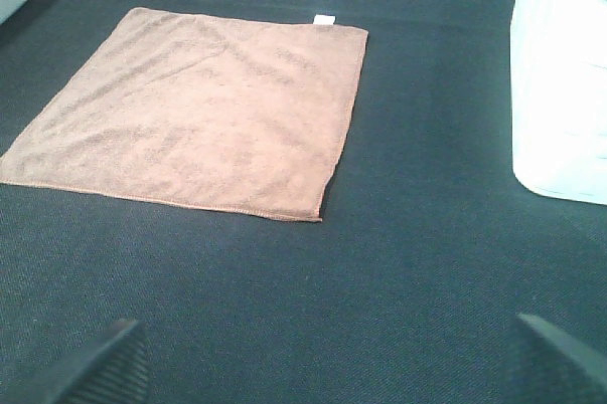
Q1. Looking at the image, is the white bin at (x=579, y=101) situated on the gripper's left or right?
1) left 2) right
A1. 2) right

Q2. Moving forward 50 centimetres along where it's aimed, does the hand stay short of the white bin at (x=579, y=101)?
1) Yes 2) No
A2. 2) No

